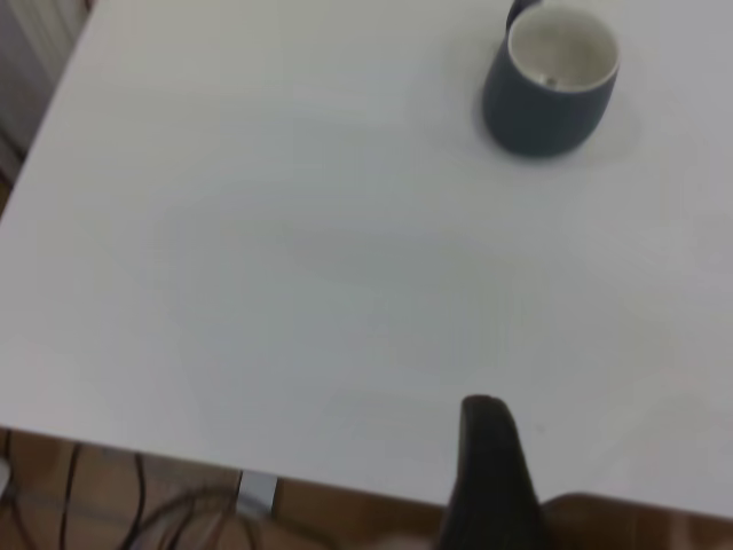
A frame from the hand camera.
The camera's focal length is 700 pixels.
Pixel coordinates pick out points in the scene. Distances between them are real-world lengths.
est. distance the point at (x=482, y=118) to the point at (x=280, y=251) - 19.9 cm
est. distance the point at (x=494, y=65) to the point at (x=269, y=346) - 26.6 cm
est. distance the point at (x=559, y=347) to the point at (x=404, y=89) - 24.6 cm
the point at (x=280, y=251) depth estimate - 52.8 cm
